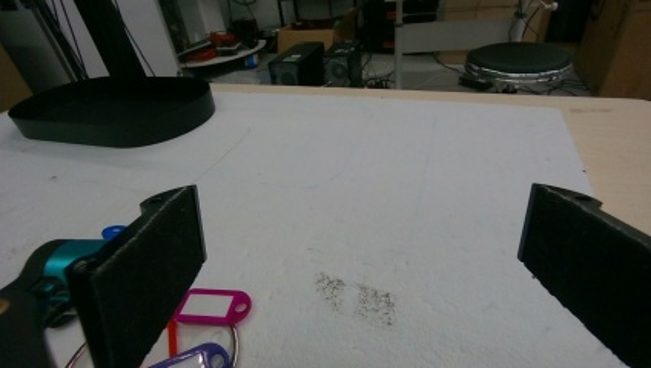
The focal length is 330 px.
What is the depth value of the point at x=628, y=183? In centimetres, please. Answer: About 26.3 cm
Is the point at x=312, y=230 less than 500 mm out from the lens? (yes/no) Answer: Yes
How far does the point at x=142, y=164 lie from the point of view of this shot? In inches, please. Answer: About 13.9 in
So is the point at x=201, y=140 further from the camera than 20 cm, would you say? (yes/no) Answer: Yes
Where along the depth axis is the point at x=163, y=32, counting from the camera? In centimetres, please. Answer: About 223.6 cm
